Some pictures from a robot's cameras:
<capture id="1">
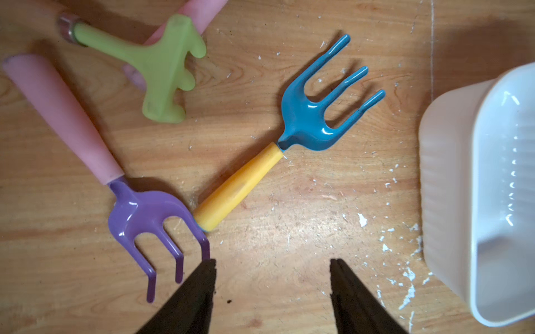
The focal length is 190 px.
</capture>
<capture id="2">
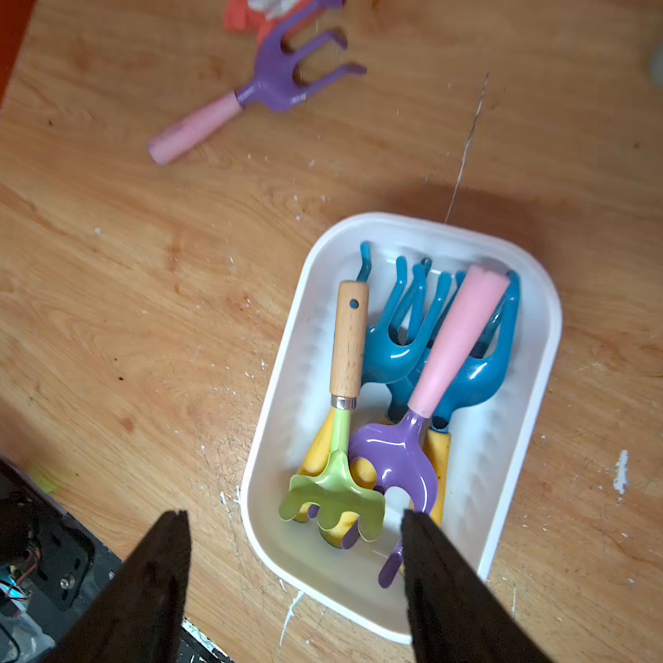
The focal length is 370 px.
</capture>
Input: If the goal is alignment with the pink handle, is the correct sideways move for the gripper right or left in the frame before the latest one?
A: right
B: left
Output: B
